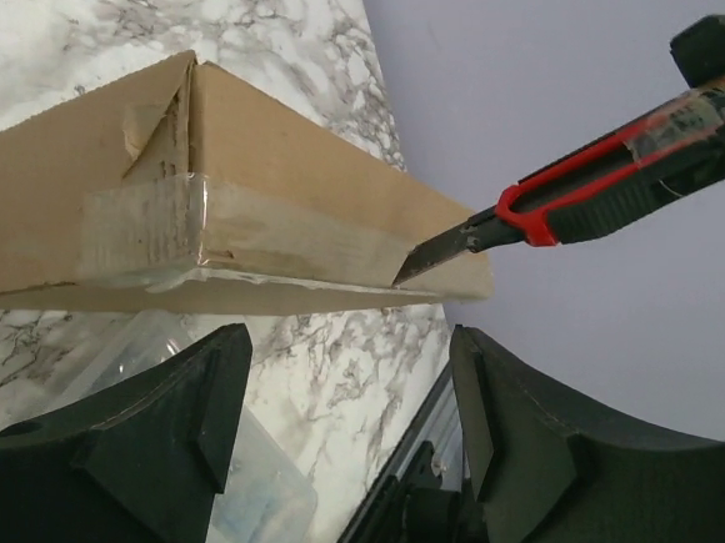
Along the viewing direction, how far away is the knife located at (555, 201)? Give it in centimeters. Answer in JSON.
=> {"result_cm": 15.5}
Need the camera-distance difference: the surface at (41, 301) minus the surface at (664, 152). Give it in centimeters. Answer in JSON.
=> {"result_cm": 6.8}
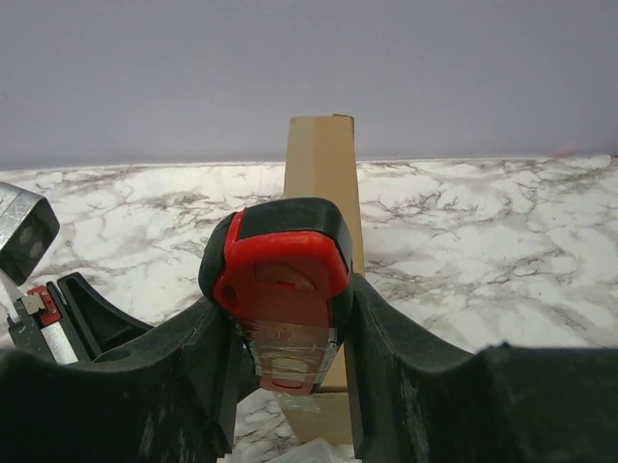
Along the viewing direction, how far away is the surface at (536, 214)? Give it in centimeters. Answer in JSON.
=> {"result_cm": 54.7}
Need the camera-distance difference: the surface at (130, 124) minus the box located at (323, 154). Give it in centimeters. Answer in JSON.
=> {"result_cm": 24.7}
